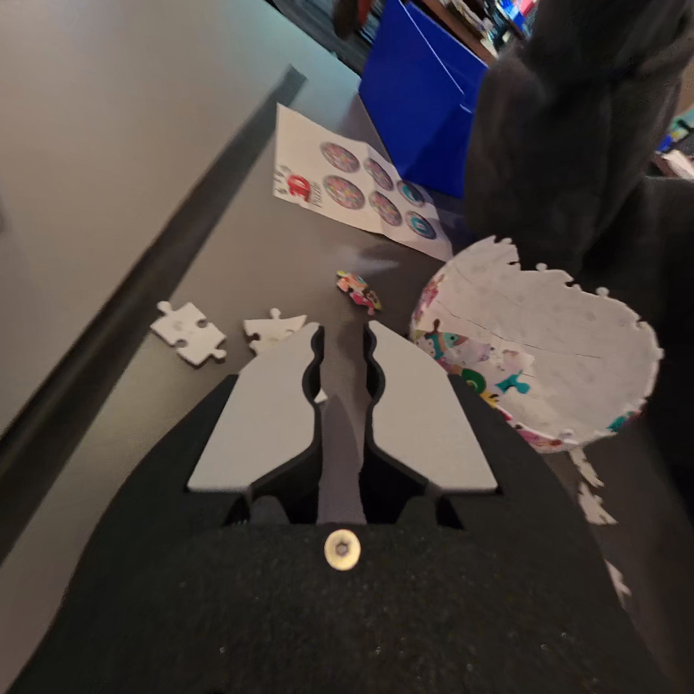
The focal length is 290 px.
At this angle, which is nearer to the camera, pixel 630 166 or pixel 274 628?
pixel 274 628

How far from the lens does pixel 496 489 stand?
62 mm

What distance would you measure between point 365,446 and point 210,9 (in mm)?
499

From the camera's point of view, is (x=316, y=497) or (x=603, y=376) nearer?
(x=316, y=497)

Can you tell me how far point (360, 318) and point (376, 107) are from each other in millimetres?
348

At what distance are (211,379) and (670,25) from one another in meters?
0.298

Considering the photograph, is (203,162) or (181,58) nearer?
(203,162)

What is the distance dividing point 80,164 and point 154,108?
0.286 feet

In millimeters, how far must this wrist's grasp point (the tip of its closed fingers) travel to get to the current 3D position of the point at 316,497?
91

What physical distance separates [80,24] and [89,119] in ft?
0.352

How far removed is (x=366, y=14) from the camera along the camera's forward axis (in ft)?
8.023

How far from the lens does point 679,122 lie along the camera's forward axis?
3.309 metres

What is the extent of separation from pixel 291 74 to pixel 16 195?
341mm

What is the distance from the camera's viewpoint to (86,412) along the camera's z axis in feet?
0.409

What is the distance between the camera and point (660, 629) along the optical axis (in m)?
0.232

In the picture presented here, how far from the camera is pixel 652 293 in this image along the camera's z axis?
324 millimetres

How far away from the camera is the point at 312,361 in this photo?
10.0 centimetres

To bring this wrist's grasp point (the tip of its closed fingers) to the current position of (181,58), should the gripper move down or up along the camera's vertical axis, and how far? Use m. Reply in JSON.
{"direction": "up", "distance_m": 0.250}

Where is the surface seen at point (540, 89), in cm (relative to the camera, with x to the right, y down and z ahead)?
(12.1, -16.2, 18.3)

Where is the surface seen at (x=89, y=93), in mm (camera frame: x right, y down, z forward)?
(-174, -171, 197)

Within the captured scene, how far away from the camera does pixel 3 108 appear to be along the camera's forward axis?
164 millimetres

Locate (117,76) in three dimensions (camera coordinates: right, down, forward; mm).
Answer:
(-170, -200, 216)

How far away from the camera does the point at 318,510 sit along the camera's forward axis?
0.497ft

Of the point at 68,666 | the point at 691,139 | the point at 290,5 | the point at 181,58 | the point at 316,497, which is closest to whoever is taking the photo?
the point at 68,666

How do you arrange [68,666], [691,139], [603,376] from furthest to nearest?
[691,139] → [603,376] → [68,666]

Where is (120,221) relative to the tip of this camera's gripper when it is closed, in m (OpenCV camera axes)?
(-0.130, -0.063, 0.025)

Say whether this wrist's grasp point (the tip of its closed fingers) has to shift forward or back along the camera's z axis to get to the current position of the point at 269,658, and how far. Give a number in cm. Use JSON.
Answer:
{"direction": "back", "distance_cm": 10.5}
